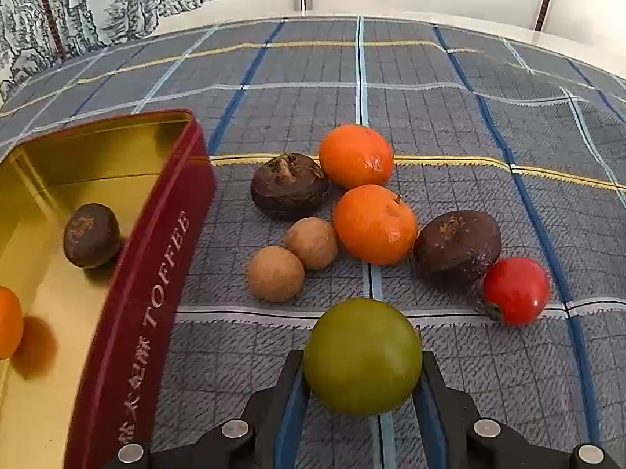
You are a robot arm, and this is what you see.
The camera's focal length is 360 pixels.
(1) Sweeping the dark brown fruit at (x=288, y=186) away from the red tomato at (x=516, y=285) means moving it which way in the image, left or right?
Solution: left
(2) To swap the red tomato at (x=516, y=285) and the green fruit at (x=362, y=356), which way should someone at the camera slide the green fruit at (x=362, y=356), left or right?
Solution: right
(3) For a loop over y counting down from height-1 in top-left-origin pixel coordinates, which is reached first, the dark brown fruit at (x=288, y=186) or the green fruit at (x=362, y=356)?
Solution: the green fruit
